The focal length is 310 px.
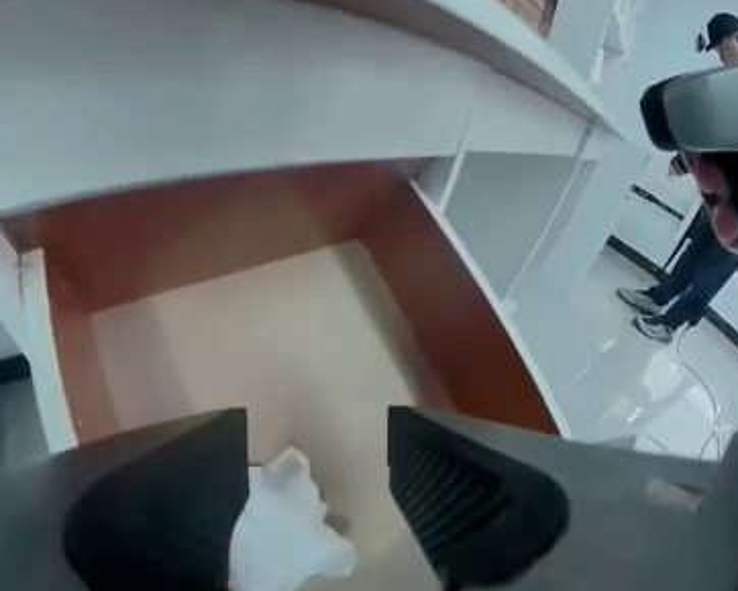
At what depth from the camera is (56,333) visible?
0.099m

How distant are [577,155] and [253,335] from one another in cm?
67.3

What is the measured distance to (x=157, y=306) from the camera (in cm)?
21.0

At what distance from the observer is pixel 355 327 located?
0.292 m

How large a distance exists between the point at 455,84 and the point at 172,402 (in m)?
0.299

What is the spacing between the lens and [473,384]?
0.274 meters

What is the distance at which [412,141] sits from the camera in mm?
192

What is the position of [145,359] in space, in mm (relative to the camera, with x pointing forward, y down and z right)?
(191, 53, -163)

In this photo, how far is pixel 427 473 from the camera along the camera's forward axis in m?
0.082

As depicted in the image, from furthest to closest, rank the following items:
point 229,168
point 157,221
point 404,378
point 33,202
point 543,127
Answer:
point 543,127 → point 404,378 → point 157,221 → point 229,168 → point 33,202

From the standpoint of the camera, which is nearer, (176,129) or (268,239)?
(176,129)

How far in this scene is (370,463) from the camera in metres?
0.246

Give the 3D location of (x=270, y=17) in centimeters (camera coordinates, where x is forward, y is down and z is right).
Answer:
(8.1, -10.1, -3.2)

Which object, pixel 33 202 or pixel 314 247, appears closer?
pixel 33 202

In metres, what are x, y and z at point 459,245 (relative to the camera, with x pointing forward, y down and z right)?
(0.255, -0.041, 0.077)

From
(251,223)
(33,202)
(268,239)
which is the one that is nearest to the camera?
(33,202)

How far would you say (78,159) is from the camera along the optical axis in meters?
0.073

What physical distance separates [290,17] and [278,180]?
0.110 meters

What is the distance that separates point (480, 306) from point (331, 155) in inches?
6.61

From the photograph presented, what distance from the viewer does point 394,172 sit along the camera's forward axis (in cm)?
25.5

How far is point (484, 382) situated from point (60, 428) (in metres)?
0.287

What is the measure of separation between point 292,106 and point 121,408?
225mm

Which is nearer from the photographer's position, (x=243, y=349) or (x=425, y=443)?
(x=425, y=443)
